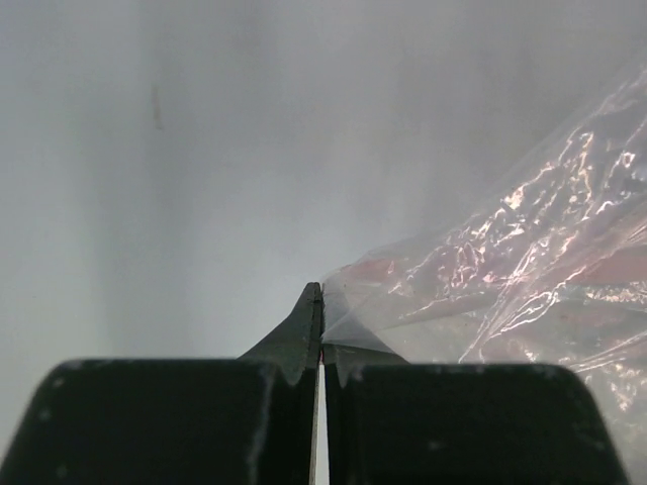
**Tell me the distance from the viewpoint to the bag at (526, 263).
A: 15.1 centimeters B: 28.5 centimeters**
B

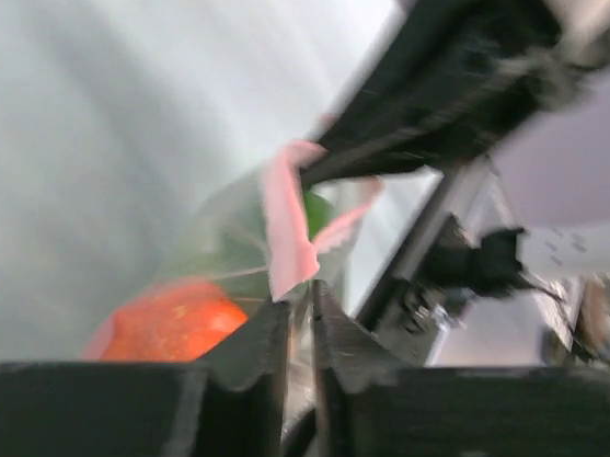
**Tell me the distance from the viewpoint to point (110, 231).
A: 15.4 centimeters B: 71.9 centimeters C: 33.3 centimeters D: 155.1 centimeters**
C

